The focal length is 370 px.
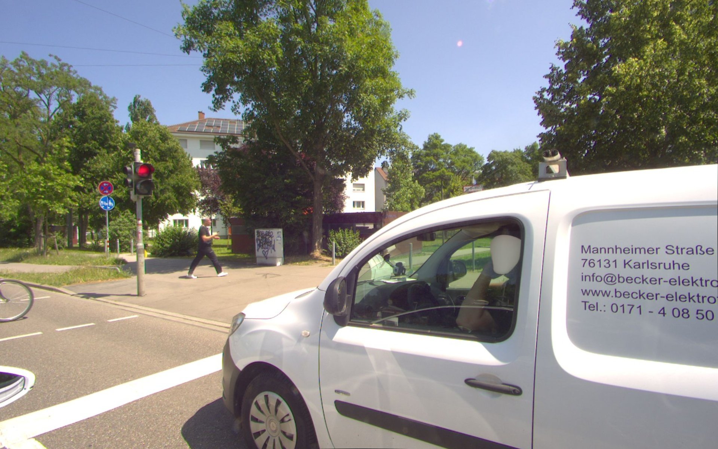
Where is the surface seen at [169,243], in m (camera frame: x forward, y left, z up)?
(19.49, 10.07, -0.62)

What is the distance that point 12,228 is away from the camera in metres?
32.9

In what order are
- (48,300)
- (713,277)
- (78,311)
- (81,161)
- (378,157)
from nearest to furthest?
(713,277) < (78,311) < (48,300) < (378,157) < (81,161)

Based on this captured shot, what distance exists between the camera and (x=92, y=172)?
32.9 meters

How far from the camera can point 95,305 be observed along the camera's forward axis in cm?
776

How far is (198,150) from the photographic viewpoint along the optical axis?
2018 inches

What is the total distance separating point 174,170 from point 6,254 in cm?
1235

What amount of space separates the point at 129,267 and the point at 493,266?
51.6 ft

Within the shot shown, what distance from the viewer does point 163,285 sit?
32.3 ft

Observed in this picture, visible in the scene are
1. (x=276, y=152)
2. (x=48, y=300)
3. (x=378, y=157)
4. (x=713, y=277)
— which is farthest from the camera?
(x=378, y=157)

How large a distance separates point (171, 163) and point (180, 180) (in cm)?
140

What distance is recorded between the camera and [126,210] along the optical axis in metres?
27.3

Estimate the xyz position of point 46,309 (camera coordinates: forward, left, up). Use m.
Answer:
(7.31, 6.22, -1.50)

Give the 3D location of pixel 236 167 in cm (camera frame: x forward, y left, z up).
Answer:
(1619, 542, 273)

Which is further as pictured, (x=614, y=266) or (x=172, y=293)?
(x=172, y=293)

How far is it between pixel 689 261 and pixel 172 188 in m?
32.0

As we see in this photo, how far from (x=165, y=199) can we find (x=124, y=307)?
77.1 ft

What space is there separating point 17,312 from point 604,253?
879 cm

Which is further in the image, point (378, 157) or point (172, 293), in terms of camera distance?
point (378, 157)

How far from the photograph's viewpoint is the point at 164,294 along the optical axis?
8.69 m

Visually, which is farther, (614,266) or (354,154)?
(354,154)

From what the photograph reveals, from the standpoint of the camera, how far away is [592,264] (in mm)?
1451

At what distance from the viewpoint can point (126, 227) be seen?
2586cm
